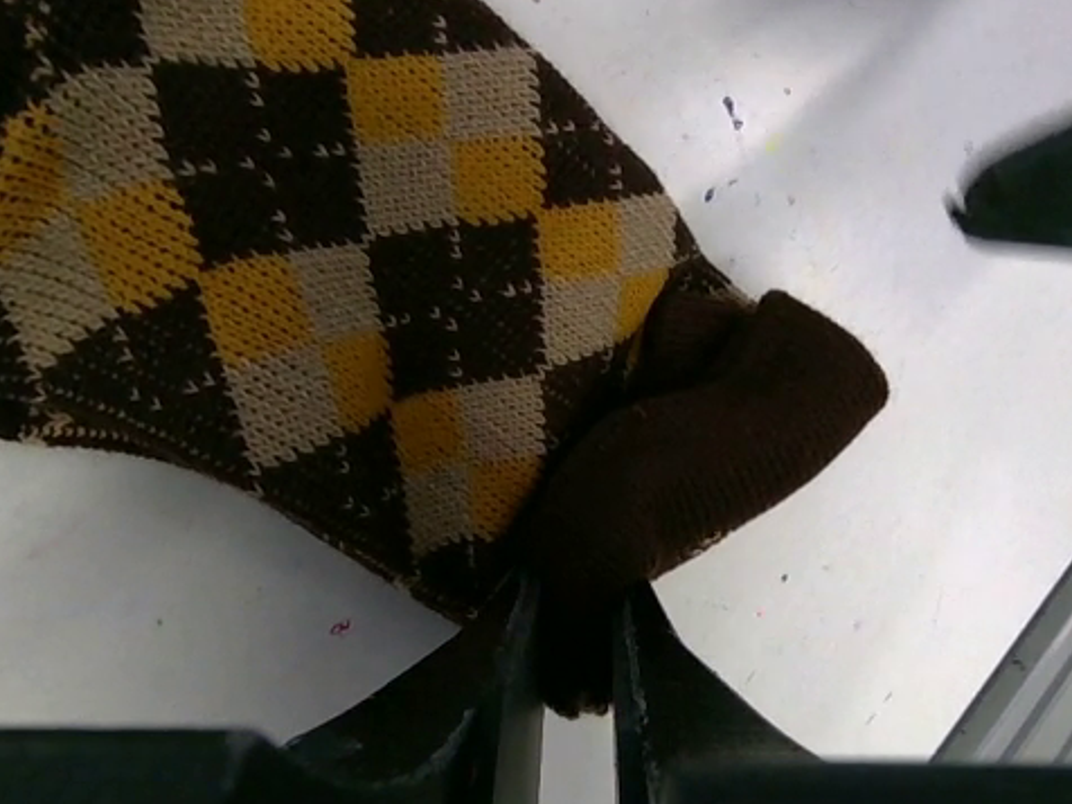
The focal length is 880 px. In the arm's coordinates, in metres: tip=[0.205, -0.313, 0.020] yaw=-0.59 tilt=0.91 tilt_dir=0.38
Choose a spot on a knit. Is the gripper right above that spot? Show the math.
Knit: pixel (264, 221)
Spot straight below the gripper: (545, 569)
Offset right in the picture: about -0.049 m
Offset up in the picture: about 0.056 m
Picture right, in the arm's axes = (cos(yaw), sin(yaw)) = (cos(-0.59), sin(-0.59)) = (0.831, -0.556)
Picture up, in the arm's axes = (-sin(yaw), cos(yaw)) = (0.556, 0.831)
Move = offset right * picture right + offset up * picture up = -0.049 * (0.831, -0.556) + 0.056 * (0.556, 0.831) = (-0.010, 0.074) m
New position = tip + move = (0.205, -0.313) + (-0.010, 0.074) = (0.195, -0.239) m
Length of the move = sqrt((-0.010)^2 + 0.074^2) = 0.075 m
Lined up (within 0.02 m)? 0.075 >= 0.02, so no
